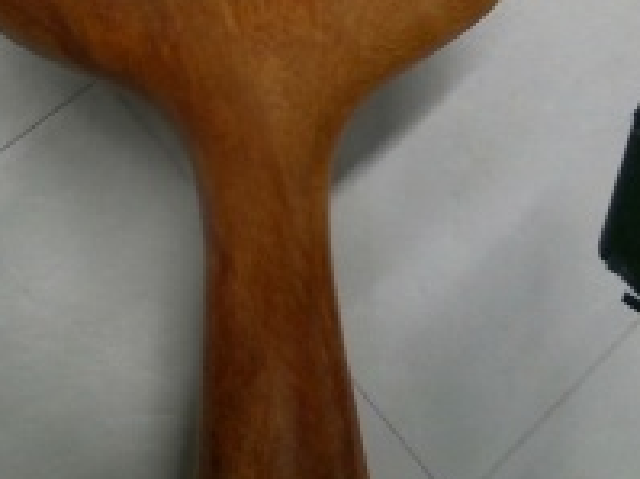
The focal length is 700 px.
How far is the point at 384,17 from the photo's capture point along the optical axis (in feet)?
0.255

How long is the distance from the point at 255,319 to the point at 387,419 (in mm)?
52

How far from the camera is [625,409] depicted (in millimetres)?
133

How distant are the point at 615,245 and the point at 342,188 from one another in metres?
0.045

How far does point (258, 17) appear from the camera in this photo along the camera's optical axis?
73 mm

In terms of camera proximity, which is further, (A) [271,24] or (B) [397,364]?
(B) [397,364]

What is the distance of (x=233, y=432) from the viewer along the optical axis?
0.076 meters

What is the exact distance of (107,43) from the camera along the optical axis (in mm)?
75

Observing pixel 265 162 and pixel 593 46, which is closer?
pixel 265 162

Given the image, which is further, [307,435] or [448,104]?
[448,104]

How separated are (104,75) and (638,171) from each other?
0.063m

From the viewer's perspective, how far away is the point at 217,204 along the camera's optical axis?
7.6cm

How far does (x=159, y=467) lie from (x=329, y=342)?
4.9 cm

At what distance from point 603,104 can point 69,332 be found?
10.5 cm

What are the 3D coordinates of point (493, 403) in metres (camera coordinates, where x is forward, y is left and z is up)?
(0.127, -0.029, -0.028)

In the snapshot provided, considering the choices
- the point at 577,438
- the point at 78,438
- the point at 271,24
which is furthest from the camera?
the point at 577,438

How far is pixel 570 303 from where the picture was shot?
133 millimetres

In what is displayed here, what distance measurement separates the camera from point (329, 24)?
76mm

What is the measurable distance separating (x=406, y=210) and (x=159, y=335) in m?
0.048

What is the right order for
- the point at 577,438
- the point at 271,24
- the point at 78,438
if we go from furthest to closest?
1. the point at 577,438
2. the point at 78,438
3. the point at 271,24

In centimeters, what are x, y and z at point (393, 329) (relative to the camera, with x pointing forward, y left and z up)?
(12.3, -1.2, -1.5)

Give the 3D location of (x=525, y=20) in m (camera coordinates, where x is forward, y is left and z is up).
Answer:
(0.136, -0.038, 0.042)

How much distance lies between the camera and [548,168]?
0.440 feet
